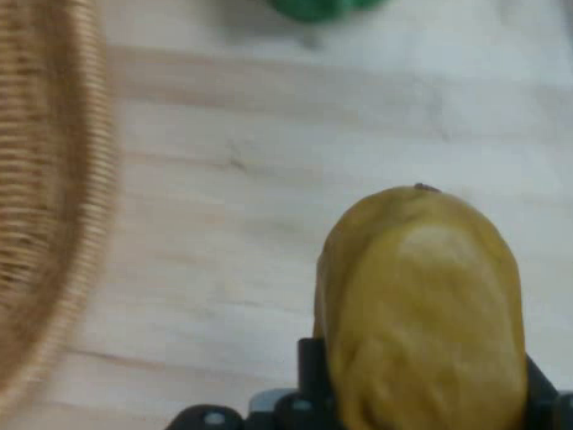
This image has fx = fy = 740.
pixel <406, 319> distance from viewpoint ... 14.4 centimeters
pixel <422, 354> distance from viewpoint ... 14.3 centimeters
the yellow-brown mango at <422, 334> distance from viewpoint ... 14.4 centimeters
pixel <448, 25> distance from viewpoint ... 33.7 centimeters
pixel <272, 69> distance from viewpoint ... 34.3 centimeters
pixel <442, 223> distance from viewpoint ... 14.7 centimeters
